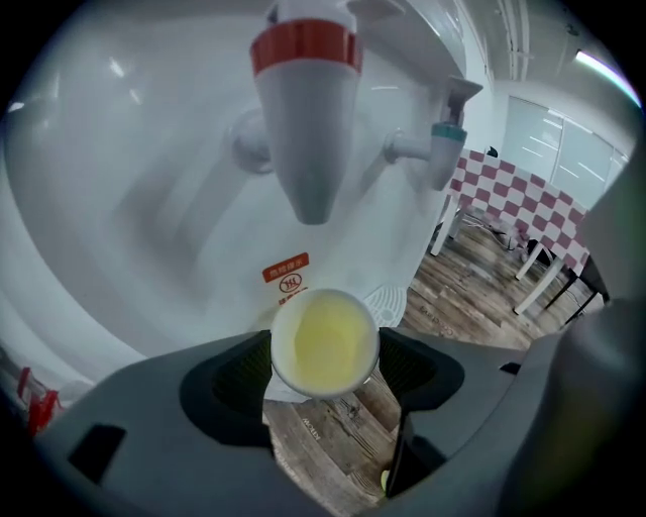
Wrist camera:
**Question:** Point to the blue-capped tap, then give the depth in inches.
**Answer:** x=441, y=152, 2.8 inches

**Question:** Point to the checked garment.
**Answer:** not visible

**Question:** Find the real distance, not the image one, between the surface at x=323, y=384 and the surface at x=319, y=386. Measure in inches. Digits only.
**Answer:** 0.1

